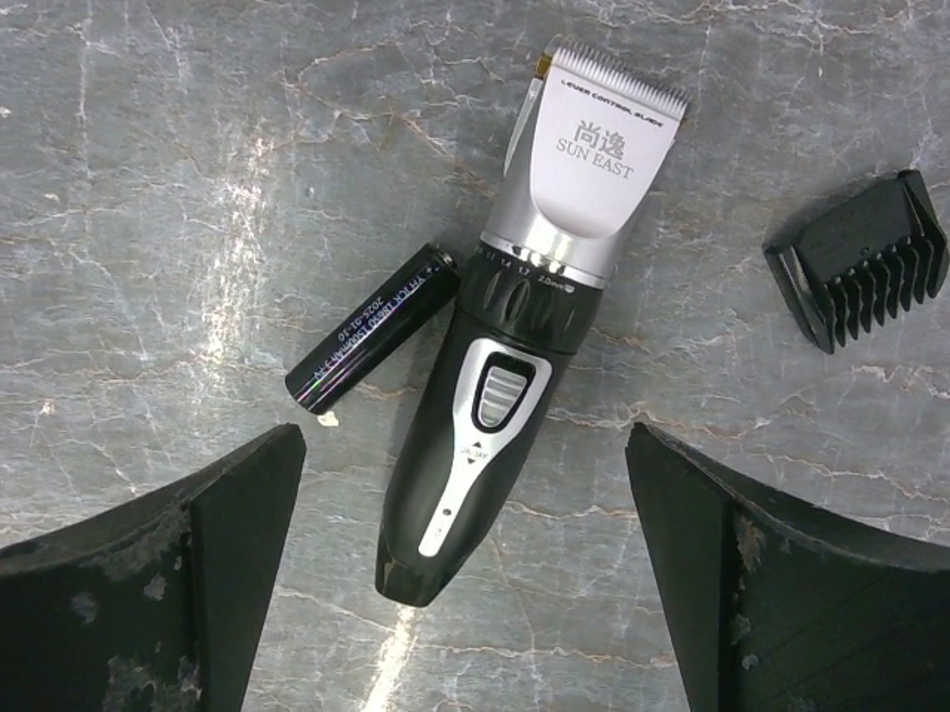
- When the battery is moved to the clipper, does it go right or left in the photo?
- Right.
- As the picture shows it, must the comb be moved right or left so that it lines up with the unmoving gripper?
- Left.
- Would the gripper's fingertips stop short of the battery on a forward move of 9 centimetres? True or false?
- False.
